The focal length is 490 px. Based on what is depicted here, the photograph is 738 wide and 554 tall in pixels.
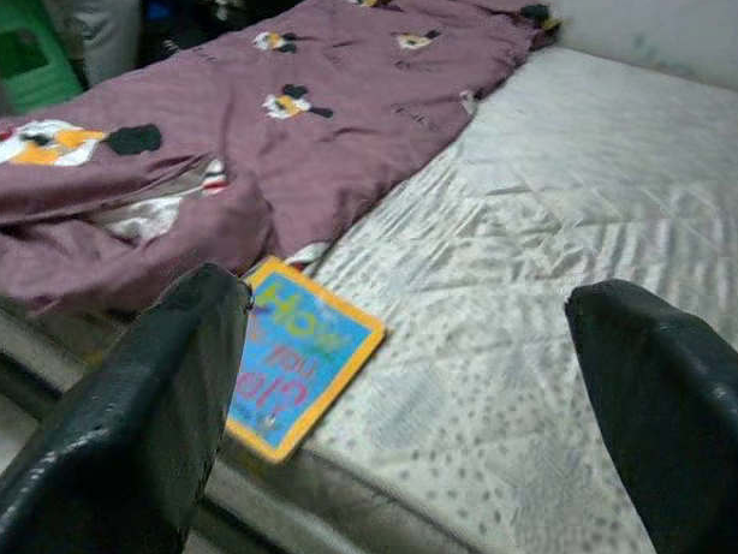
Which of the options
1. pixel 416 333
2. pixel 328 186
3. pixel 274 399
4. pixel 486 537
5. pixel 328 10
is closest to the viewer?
pixel 486 537

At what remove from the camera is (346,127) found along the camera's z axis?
857mm

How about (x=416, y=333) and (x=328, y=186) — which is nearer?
(x=416, y=333)

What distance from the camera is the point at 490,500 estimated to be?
1.399 feet

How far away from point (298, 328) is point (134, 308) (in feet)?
0.552

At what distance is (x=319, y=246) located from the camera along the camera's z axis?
0.628 m

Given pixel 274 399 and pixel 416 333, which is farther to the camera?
pixel 416 333

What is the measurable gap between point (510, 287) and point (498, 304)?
39 millimetres

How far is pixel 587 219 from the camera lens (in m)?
0.757

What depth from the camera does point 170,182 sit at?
608 millimetres

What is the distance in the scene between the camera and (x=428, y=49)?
45.78 inches

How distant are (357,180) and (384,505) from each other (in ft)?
1.456

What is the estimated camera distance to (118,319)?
20.22 inches

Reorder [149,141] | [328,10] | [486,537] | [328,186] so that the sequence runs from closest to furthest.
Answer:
[486,537], [328,186], [149,141], [328,10]

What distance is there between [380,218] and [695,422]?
656 mm

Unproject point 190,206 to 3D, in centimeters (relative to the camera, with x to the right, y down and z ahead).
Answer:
(-19.7, -7.8, 54.6)

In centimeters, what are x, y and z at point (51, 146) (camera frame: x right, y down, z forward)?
(-47.8, -19.7, 74.3)

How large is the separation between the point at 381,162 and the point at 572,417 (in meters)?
0.464

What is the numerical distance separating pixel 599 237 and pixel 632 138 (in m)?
0.389

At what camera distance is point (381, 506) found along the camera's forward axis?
0.425m

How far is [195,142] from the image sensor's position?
2.587 feet

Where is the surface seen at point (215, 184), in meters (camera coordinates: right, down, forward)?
(-0.186, -0.112, 0.601)
